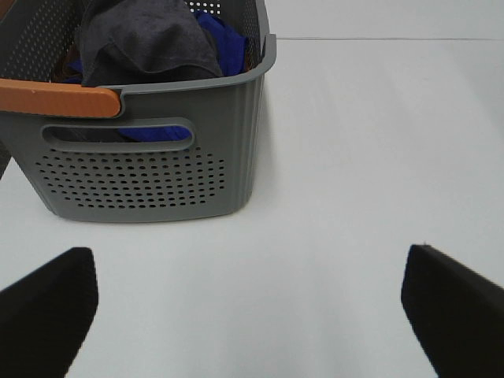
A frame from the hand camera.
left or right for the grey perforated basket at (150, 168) Left for the grey perforated basket at (150, 168).
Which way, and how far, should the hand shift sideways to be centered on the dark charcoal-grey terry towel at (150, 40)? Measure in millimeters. Close to 117 mm left.
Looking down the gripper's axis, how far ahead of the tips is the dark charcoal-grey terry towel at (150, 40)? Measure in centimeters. Around 40.7 cm forward.
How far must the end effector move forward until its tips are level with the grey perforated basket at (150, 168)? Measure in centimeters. That'd be 23.1 cm.
